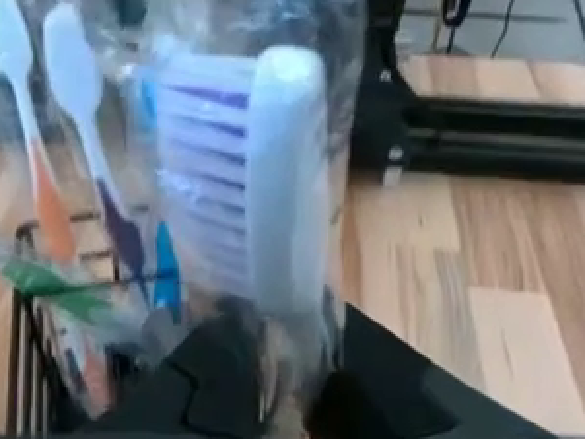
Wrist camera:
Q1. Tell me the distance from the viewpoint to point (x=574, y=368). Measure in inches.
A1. 13.2 in or so.

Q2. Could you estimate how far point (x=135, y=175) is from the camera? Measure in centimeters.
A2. It's about 19.7 cm away.

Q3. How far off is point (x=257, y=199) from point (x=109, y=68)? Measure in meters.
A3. Estimated: 0.109 m.

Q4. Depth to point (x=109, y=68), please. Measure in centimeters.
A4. About 17.0 cm from the camera.

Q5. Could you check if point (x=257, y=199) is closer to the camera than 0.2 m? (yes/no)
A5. yes

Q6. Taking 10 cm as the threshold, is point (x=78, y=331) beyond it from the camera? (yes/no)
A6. yes

